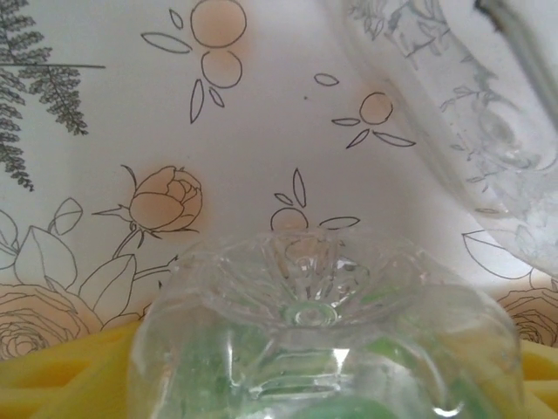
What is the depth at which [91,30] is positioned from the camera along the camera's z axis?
0.250 feet

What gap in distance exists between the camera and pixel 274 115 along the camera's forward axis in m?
0.084

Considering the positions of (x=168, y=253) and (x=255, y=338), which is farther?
(x=168, y=253)

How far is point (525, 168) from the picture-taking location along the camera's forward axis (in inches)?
3.65

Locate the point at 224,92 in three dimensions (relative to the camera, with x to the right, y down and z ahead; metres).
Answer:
(-0.014, -0.028, 0.082)

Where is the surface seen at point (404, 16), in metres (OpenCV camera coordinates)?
(0.029, -0.047, 0.081)

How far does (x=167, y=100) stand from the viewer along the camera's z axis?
0.266 feet

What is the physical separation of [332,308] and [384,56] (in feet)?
0.204

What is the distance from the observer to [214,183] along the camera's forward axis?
0.087 m

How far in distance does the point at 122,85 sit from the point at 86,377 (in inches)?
2.47

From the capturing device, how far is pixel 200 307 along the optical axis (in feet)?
0.249

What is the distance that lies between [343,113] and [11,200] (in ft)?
0.279

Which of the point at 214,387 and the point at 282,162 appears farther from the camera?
the point at 282,162

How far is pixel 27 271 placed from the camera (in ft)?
0.287

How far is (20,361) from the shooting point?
69mm

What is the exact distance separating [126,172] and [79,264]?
0.028m

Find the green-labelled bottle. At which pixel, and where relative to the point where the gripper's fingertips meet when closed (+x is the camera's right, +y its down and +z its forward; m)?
(323, 349), offset (0.006, -0.007, -0.027)

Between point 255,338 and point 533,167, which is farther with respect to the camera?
point 533,167
